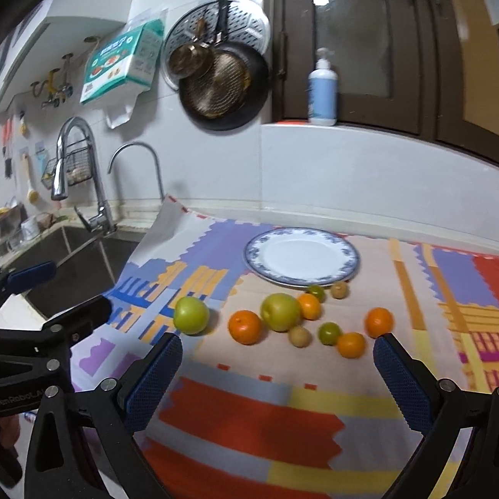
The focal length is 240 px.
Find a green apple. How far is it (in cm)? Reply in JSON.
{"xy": [191, 316], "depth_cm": 26.8}
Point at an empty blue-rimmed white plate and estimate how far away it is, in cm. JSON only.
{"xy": [301, 255], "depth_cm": 45.7}
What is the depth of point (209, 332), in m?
0.294
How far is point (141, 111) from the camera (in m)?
0.477
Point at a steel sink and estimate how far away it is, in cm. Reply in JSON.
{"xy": [83, 261], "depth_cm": 53.4}
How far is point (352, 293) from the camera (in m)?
0.363
